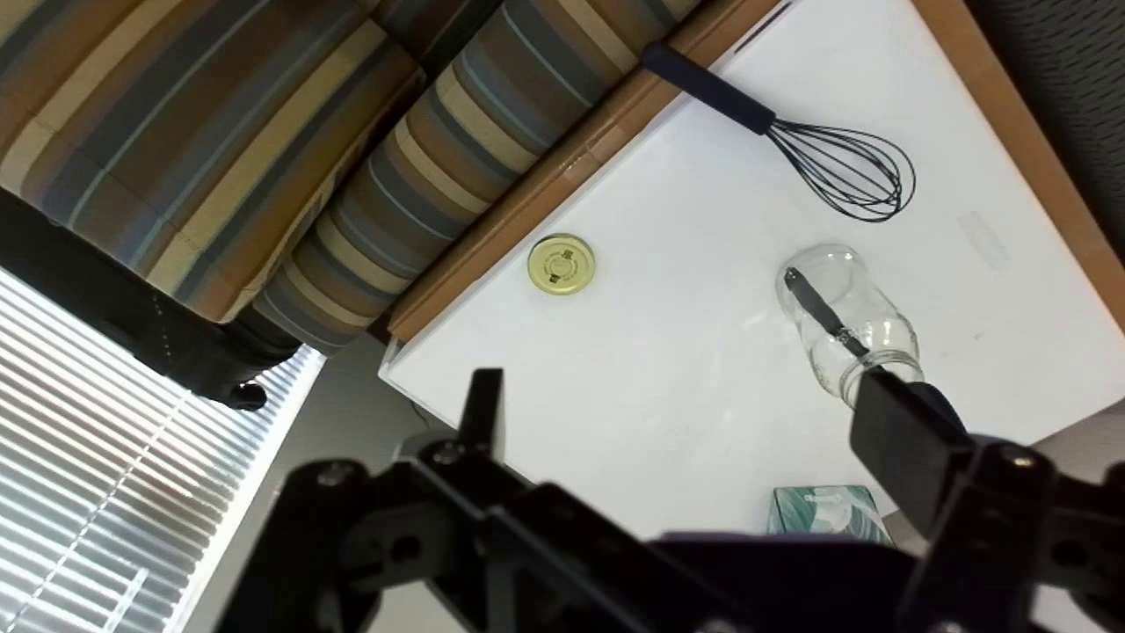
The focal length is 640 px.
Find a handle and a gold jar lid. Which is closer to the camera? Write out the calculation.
Handle: at (662, 60), depth: about 52.9 cm
Gold jar lid: at (560, 262), depth: about 64.1 cm
Depths: 52.9 < 64.1
Closer: handle
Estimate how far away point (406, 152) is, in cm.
65.6
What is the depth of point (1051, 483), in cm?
10.8
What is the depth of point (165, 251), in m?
0.57
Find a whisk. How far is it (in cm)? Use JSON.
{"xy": [853, 165], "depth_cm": 58.5}
